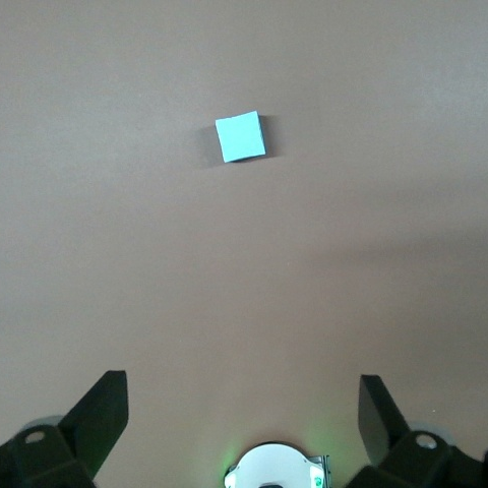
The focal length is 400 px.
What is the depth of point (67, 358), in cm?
68.7
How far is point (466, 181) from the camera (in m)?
0.614
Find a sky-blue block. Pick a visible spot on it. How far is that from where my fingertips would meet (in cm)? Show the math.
Where the fingertips would meet: at (243, 397), depth ≈ 16.4 cm
Sky-blue block: at (239, 132), depth ≈ 54.7 cm
Forward = object depth − fingertip depth = 54.7 − 16.4 = 38.3 cm
Right of the fingertips ≈ -3.0 cm
Down from the fingertips ≈ -22.3 cm
Total distance = √(forward² + right² + down²) = √(38.3² + (-3.0)² + (-22.3)²) = 44.4 cm
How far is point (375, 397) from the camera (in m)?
0.130
